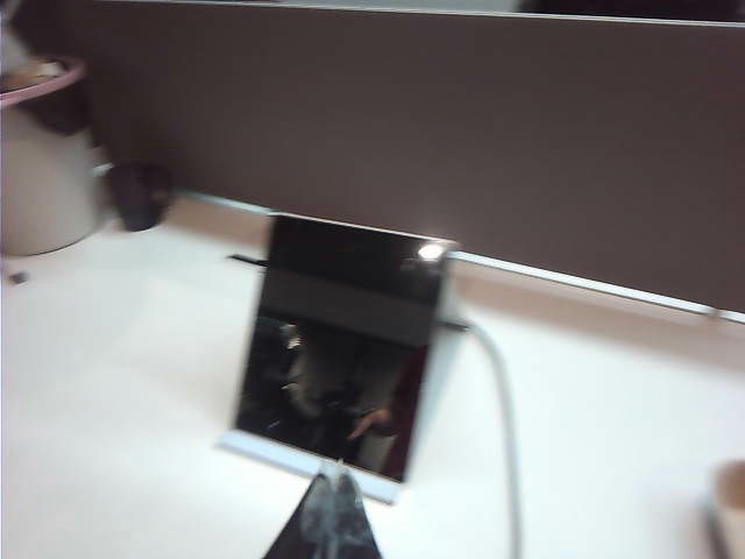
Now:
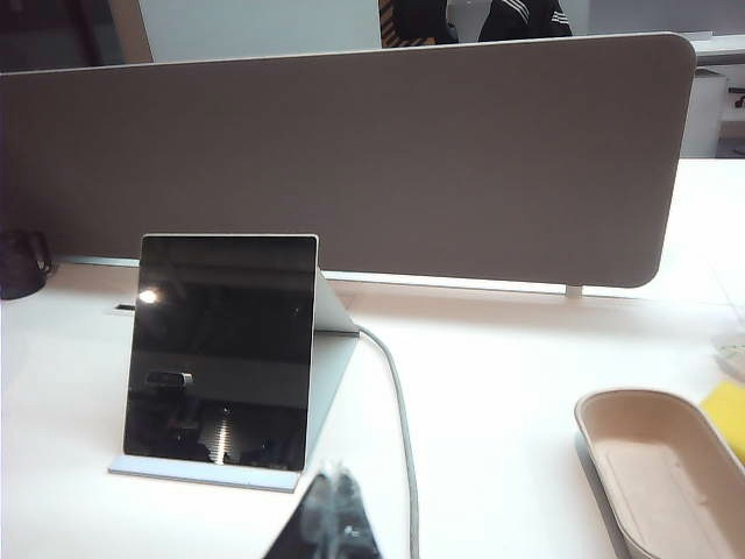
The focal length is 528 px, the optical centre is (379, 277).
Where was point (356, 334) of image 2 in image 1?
[466, 329]
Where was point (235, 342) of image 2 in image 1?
[353, 340]
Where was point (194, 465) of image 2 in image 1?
[302, 454]
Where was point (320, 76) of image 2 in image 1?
[471, 40]
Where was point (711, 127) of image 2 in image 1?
out of view
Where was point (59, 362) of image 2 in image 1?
[175, 310]
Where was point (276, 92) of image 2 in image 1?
[417, 53]
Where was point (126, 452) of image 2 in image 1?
[234, 427]
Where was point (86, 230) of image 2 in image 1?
[202, 169]
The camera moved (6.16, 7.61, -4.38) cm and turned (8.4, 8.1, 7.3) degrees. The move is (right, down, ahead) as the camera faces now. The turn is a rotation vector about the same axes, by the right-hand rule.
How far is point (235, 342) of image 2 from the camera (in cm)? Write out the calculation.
Same point in image 1: (353, 340)
Lens distortion: small
With the camera's turn undone = (353, 340) rotated by (-8.4, -8.1, -7.3) degrees = (289, 430)
Shift in y = 430 - 342 = 88 px
Pixels from centre = 430 - 277 = 153 px
Depth = (focal length * move down - pixels from centre * move ahead) / shift = (528 * 7.61 - 153 * (-4.38)) / 88 = (4018.08 - (-670.14)) / 88 = 4688.22 / 88 = 53.3 cm
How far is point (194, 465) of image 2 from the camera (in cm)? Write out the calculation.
Same point in image 1: (302, 454)
Lens distortion: small
With the camera's turn undone = (302, 454) rotated by (-8.4, -8.1, -7.3) degrees = (247, 566)
Shift in y = 566 - 465 = 101 px
Pixels from centre = 566 - 277 = 289 px
Depth = (focal length * move down - pixels from centre * move ahead) / shift = (528 * 7.61 - 289 * (-4.38)) / 101 = (4018.08 - (-1265.82)) / 101 = 5283.9 / 101 = 52.3 cm
